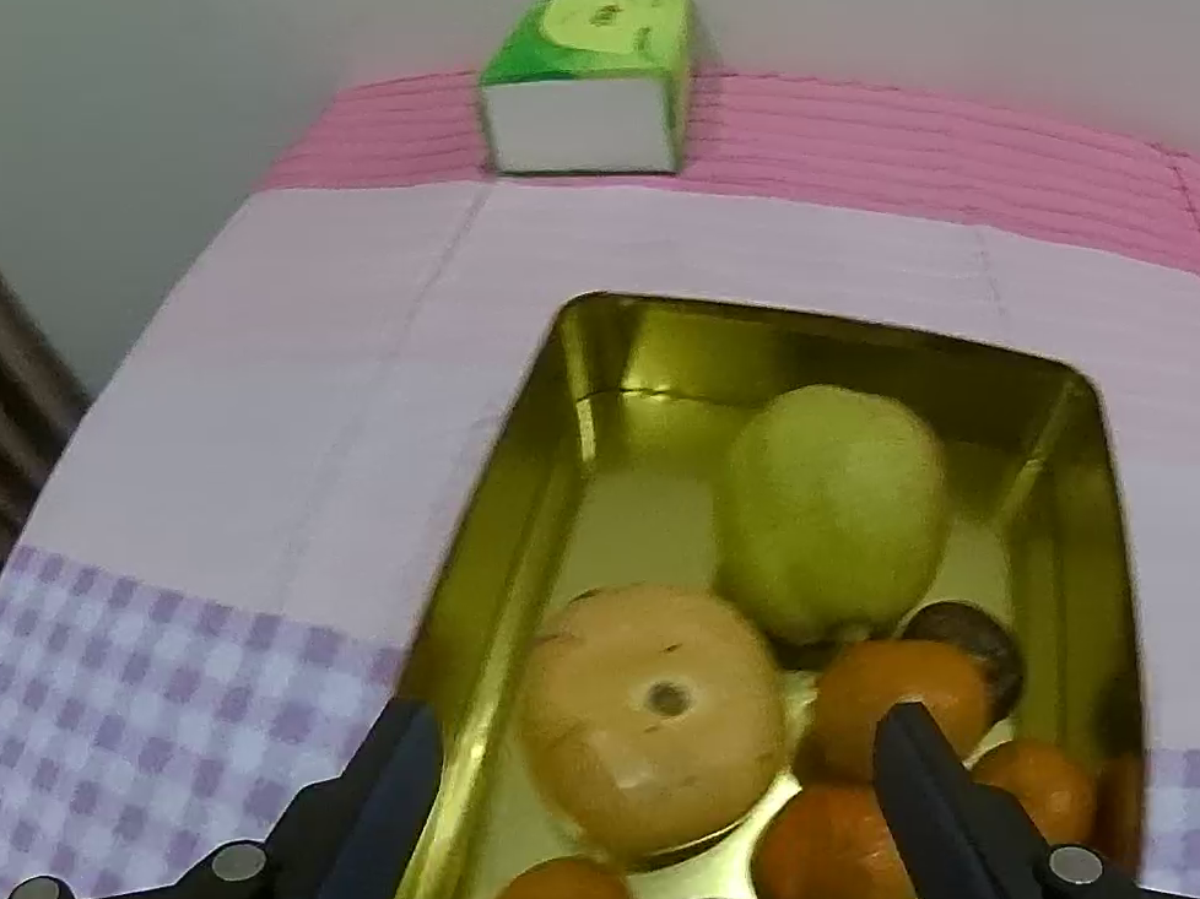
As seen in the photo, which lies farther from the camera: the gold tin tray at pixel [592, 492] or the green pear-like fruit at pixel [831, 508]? Probably the gold tin tray.
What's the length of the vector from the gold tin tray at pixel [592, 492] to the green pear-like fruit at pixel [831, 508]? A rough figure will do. Close to 4 inches.
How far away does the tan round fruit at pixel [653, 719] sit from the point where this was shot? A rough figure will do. It's roughly 6 inches from the lens.
